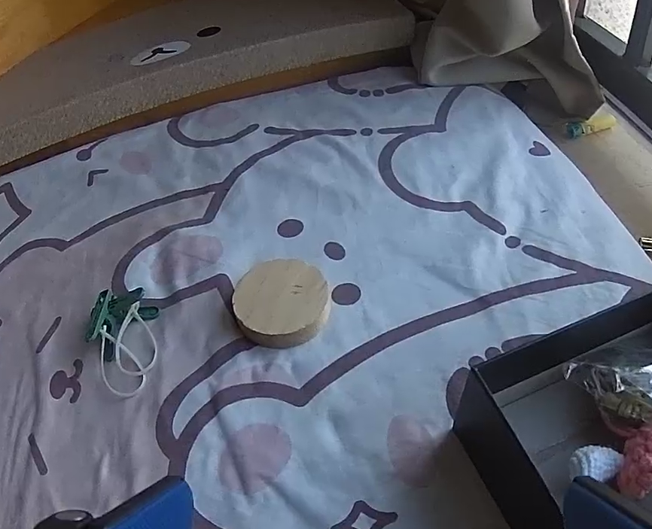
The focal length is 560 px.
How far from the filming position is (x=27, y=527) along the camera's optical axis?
292 millimetres

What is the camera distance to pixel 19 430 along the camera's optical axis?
0.340m

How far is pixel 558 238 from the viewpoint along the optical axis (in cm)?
42.2

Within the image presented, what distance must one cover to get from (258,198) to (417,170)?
13.8 centimetres

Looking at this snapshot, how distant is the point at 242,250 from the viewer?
16.87 inches

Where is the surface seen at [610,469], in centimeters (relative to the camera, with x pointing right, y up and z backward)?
(15.6, -11.0, -26.6)

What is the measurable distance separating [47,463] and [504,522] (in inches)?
11.38

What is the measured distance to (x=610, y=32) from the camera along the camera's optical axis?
0.576 metres

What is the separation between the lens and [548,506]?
8.99 inches

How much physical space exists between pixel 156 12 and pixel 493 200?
49.7 centimetres

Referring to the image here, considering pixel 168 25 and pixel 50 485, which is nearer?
pixel 50 485

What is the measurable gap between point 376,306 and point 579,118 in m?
0.400

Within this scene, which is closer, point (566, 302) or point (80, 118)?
point (566, 302)

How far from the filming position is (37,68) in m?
0.601

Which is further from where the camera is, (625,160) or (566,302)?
(625,160)

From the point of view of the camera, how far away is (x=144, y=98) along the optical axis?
0.548m

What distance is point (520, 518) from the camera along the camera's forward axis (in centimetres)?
25.9

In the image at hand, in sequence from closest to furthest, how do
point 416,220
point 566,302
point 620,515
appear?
point 620,515 → point 566,302 → point 416,220

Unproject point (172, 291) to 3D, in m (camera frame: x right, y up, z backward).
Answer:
(-0.114, -0.018, -0.407)

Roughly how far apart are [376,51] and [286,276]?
0.331 m

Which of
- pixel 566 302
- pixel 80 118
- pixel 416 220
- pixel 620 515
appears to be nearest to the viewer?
pixel 620 515

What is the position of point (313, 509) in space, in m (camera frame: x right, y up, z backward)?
(-0.009, -0.135, -0.291)

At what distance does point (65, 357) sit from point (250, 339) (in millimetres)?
142
